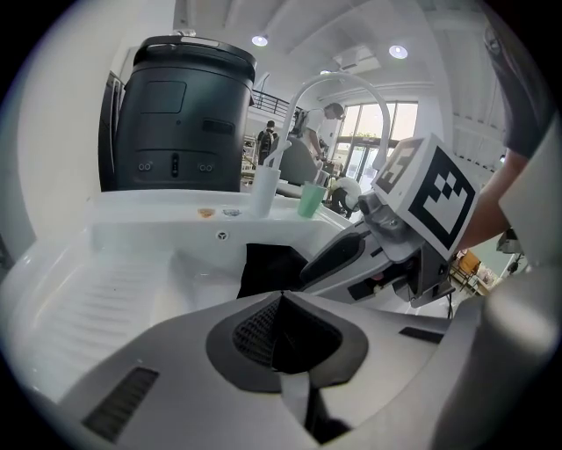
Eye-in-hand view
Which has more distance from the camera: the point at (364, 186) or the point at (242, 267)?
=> The point at (364, 186)
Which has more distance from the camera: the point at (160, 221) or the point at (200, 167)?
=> The point at (200, 167)
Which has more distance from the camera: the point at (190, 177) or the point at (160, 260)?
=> The point at (190, 177)
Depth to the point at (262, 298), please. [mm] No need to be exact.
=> Approximately 91 millimetres
